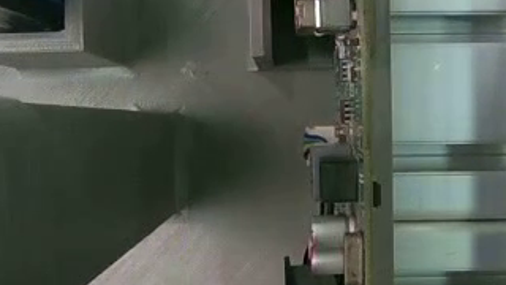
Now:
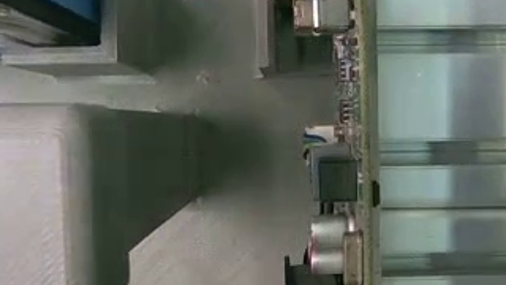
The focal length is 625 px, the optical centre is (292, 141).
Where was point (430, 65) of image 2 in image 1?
[450, 57]
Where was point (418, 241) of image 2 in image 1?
[435, 258]
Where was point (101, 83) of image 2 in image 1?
[70, 77]
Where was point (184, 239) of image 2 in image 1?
[168, 256]
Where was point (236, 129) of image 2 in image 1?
[227, 129]
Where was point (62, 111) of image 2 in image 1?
out of view
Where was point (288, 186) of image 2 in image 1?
[287, 195]
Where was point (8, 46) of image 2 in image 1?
out of view
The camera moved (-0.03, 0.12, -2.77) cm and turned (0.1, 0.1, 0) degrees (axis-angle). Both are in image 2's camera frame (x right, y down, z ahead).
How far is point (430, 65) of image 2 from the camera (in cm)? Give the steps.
In image 1: (450, 57)
Lens distortion: small
Corrected for the turn = (450, 57) rotated by (-0.1, -0.1, 0) degrees = (449, 58)
Parallax in x = 449 - 430 = 19 px
Pixels from centre = 449 - 292 = 157 px
Depth = (focal length · move right - pixels from centre · move ahead) / parallax = (625 · (-0.03) - 157 · (-2.77)) / 19 = (-18.75 - (-434.89)) / 19 = 416.14 / 19 = 21.9 cm
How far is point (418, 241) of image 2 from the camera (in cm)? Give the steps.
In image 1: (435, 258)
Lens distortion: small
Corrected for the turn = (435, 258) rotated by (-0.1, -0.1, 0) degrees = (434, 259)
Parallax in y = 259 - 241 = 18 px
Pixels from centre = 259 - 141 = 118 px
Depth = (focal length · move down - pixels from centre · move ahead) / parallax = (625 · 0.12 - 118 · (-2.77)) / 18 = (75 - (-326.86)) / 18 = 401.86 / 18 = 22.3 cm
